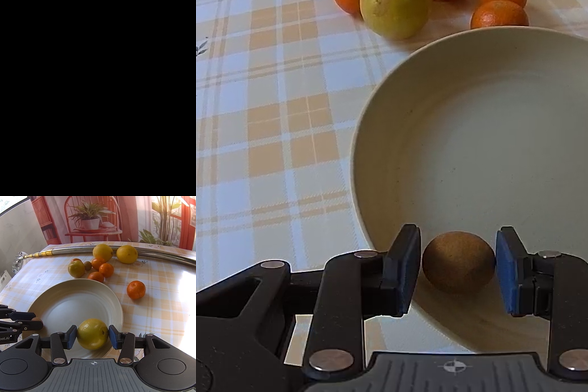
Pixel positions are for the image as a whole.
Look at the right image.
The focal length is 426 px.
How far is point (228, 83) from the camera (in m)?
0.235
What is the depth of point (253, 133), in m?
0.214
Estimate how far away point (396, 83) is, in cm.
21.3
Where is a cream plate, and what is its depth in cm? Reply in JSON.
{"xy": [520, 114], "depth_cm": 23.6}
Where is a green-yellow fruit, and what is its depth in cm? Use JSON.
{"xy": [395, 1], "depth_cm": 24.3}
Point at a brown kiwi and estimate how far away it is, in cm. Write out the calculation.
Position in the image: (457, 260)
Endpoints: (457, 295), (460, 231)
Apparent span = sqrt((460 - 457)**2 + (295 - 231)**2) = 64 px
Real span ~ 2.2 cm
Depth = focal length * real span / apparent span = 426 * 2.2 / 64 = 14.6 cm
